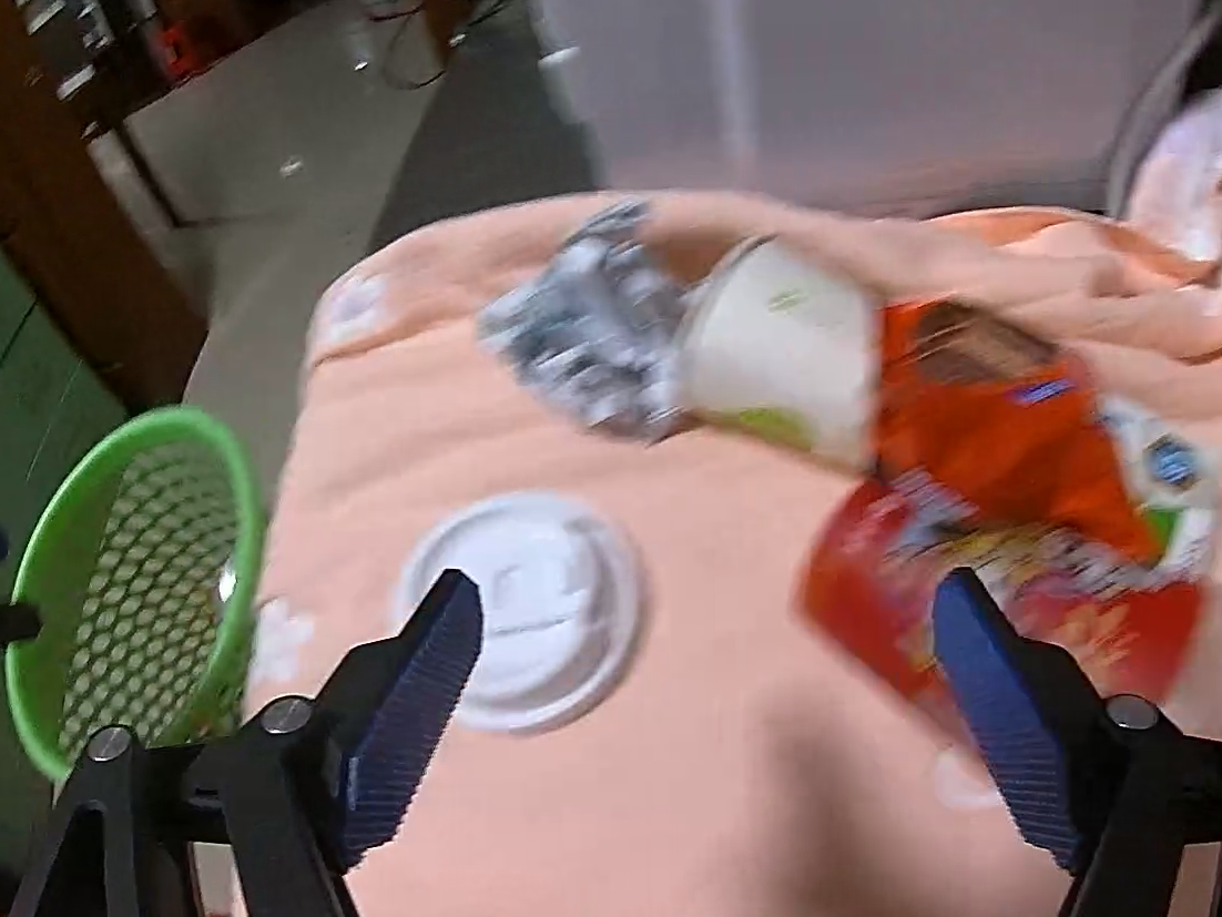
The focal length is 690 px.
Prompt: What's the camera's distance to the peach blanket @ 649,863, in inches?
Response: 6.7 in

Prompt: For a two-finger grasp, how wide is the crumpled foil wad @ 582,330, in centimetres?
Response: 6.8 cm

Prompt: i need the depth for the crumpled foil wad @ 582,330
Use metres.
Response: 0.250 m

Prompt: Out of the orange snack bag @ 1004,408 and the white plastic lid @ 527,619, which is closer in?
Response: the orange snack bag

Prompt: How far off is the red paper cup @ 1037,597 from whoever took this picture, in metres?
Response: 0.142 m

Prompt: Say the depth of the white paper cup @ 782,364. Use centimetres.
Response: 21.8 cm

